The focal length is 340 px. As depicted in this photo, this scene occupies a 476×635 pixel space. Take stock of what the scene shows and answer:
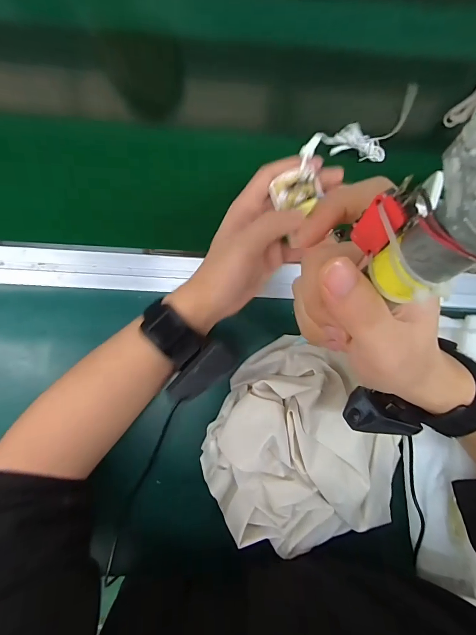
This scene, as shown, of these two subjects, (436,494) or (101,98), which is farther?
(101,98)

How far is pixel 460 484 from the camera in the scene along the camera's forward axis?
32.0 centimetres

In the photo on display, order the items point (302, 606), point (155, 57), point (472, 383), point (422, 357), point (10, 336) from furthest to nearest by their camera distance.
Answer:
point (155, 57), point (10, 336), point (302, 606), point (472, 383), point (422, 357)

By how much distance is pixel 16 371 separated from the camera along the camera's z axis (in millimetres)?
359

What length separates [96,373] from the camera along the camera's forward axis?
0.29 meters

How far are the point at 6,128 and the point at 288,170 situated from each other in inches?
26.59

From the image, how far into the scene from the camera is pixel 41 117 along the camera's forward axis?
2.332 feet

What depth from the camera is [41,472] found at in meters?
0.27

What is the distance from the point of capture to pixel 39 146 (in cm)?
72.1

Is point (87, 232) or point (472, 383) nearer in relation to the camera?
point (472, 383)

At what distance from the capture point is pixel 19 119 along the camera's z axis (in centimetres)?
68.1

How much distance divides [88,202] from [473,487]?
89.1cm

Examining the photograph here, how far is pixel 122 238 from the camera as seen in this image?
901mm

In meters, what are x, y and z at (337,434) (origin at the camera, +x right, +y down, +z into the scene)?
(0.100, 0.117, 0.338)

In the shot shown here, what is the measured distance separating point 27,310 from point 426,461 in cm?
44.4

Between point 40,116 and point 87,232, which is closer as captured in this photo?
point 40,116

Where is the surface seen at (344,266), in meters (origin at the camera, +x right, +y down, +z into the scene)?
(0.045, -0.021, 0.142)

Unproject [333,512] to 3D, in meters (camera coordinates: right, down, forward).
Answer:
(0.096, 0.196, 0.340)

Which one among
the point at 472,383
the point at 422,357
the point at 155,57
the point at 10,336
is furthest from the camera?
the point at 155,57

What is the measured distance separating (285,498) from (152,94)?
94.2 centimetres

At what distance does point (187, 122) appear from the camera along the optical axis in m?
0.92

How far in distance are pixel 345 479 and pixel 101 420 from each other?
23.7 centimetres

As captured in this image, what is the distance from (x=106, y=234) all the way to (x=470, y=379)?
2.812ft
